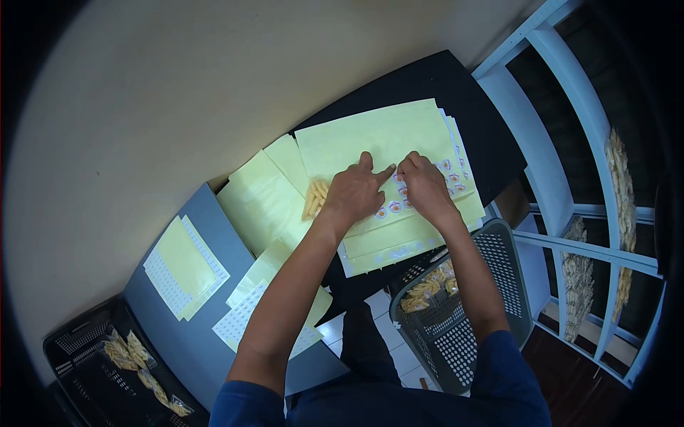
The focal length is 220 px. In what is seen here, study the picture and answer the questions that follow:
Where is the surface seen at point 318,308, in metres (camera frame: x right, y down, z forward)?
(-0.037, 0.159, 0.400)

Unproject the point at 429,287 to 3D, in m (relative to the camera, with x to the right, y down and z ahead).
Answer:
(0.342, 0.227, 0.743)

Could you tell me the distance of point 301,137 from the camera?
0.413m

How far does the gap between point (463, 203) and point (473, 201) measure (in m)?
0.028

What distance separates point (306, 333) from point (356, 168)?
1.068 feet

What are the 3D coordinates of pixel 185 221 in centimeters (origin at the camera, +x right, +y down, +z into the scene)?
(-31.4, -1.0, 37.5)

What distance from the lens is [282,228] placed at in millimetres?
439

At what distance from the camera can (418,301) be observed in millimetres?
743

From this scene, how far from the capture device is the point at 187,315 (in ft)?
1.288

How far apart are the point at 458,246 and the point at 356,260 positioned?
0.650 ft

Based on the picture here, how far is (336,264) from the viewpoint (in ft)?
1.458

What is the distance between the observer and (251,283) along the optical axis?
0.385 m

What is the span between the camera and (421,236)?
1.383 ft

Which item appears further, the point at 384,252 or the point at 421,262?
the point at 421,262

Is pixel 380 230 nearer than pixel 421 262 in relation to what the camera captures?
Yes

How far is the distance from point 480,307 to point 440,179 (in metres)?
0.244

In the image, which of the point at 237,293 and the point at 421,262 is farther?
the point at 421,262

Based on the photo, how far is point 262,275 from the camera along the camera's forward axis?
1.257ft

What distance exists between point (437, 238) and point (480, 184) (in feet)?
0.554

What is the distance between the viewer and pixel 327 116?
411 millimetres

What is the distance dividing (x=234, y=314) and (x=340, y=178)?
344 mm
